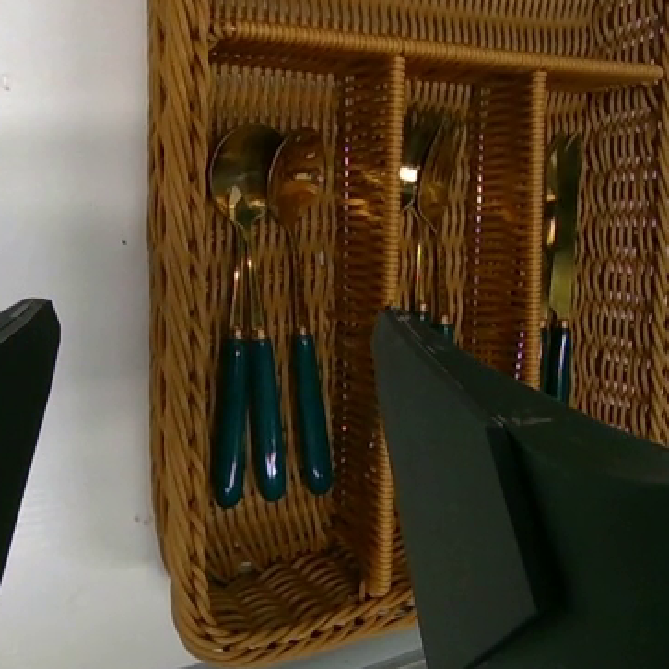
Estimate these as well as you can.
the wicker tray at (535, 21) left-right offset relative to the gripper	right by 174 millimeters
